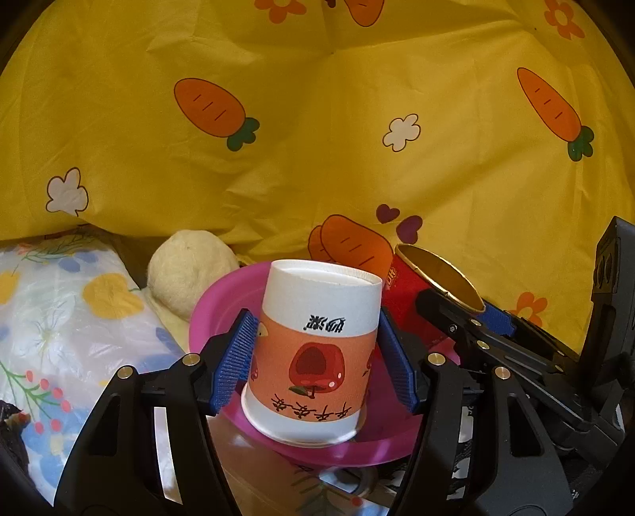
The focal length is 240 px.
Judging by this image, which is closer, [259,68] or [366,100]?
[259,68]

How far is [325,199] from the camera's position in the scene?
1.352 ft

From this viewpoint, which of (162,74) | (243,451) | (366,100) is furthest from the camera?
(366,100)

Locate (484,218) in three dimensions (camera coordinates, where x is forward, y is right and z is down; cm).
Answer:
(29.3, 25.4, -5.2)

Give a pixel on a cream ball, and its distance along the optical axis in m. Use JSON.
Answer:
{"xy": [191, 270], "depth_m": 0.277}

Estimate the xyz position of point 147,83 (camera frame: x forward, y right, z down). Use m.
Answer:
(0.216, -0.238, -0.240)

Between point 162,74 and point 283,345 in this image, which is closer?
point 283,345

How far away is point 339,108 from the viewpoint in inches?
14.69

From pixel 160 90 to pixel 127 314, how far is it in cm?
30.8

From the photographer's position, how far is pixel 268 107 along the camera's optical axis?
0.359m

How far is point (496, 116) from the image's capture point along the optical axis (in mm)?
233

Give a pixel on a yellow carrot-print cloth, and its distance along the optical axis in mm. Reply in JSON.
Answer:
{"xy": [318, 119], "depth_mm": 393}

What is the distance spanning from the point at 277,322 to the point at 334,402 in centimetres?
4.3

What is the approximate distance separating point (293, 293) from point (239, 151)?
376 millimetres

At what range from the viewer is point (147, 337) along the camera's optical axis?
184 mm

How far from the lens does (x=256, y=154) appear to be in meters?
0.410

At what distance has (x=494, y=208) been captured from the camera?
28.0 cm

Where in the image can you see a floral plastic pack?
(60, 326)

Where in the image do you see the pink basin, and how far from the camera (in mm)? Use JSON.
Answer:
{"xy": [214, 306], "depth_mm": 189}

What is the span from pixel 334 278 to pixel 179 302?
24.9cm

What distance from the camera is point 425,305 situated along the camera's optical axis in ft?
0.457
